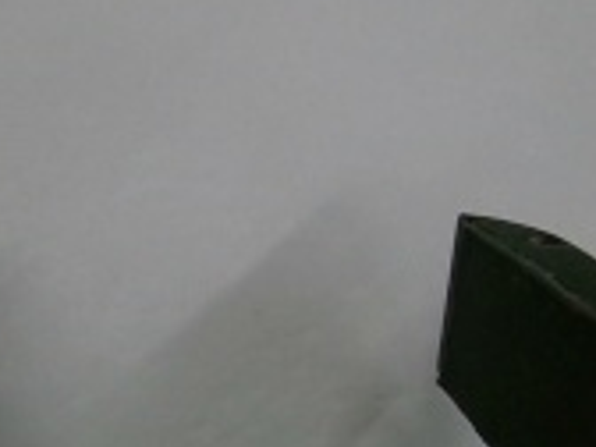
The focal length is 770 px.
Next, the distance between pixel column 370, row 345 and pixel column 30, row 392. [cm] Round it. Just the number.
=> 5
Estimate depth: pixel column 8, row 111. [cm] Round it. Just the number.
=> 12
Measure how far pixel column 125, row 413 and pixel column 101, row 15 are from each other. [cm] Round it. Just the number.
=> 7
camera to pixel column 125, row 413 distance pls
[cm] Round it. Just the number.
=> 11
Give the depth of pixel column 30, row 392 relative to the camera. [cm] Round it. Just the number.
=> 10
Give me the depth of pixel column 370, row 345. [cm] Round it. Just the number.
=> 12
Between pixel column 530, row 445 and pixel column 445, row 402, which is further from where the shot was taken?
=> pixel column 445, row 402
From the camera, how far is pixel column 101, row 15 (cm)? Round it. Just the number.
=> 13
